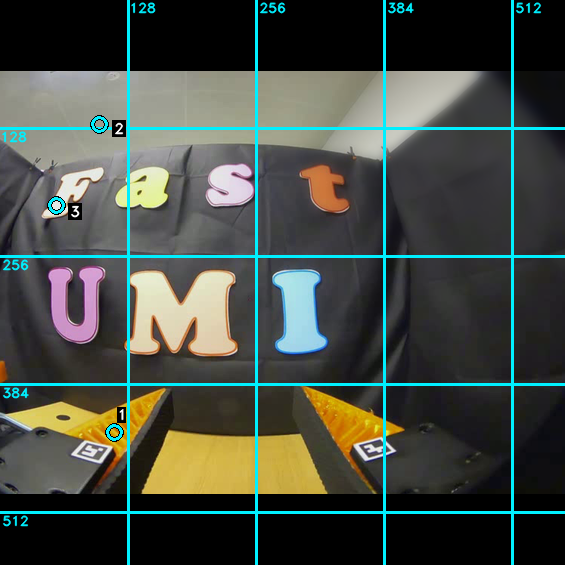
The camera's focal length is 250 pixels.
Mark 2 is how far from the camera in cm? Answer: 137.7
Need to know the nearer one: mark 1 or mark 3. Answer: mark 1
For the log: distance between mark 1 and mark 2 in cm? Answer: 286.9
